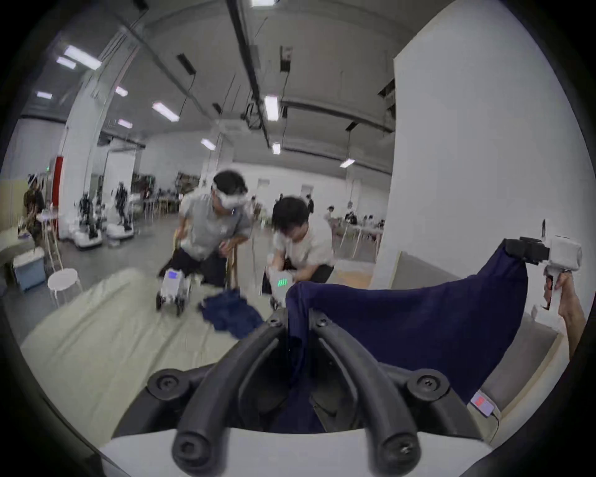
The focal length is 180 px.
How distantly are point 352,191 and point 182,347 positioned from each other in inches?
365.63

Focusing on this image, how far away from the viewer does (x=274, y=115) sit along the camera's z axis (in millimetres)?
3934

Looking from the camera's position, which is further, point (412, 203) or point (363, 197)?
point (363, 197)

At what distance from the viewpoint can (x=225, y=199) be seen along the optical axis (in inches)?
37.31

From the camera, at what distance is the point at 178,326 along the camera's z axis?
1.915 ft

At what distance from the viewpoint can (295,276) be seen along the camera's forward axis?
3.793 feet

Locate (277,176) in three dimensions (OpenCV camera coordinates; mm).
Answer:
(-1047, -3065, 8307)

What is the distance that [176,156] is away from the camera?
23.518 ft

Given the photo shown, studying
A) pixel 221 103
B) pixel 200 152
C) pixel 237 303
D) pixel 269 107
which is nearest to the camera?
pixel 237 303

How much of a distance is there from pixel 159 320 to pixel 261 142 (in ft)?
29.41

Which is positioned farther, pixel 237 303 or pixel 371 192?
pixel 371 192

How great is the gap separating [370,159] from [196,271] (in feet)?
32.31

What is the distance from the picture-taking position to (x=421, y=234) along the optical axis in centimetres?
104.2

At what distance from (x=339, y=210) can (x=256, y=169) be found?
4641mm

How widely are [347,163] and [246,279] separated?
7.54 meters

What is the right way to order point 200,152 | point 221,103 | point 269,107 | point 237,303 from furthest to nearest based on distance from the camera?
1. point 200,152
2. point 221,103
3. point 269,107
4. point 237,303

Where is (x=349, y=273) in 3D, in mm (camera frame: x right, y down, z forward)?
(903, 613, 3006)

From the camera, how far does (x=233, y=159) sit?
783.7 centimetres

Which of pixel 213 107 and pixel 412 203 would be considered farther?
pixel 213 107

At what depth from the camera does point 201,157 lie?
750.3cm

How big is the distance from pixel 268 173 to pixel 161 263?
715.9cm

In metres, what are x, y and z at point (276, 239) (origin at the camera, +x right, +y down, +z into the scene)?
(-0.158, 0.001, 1.247)

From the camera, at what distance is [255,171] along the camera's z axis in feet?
26.71
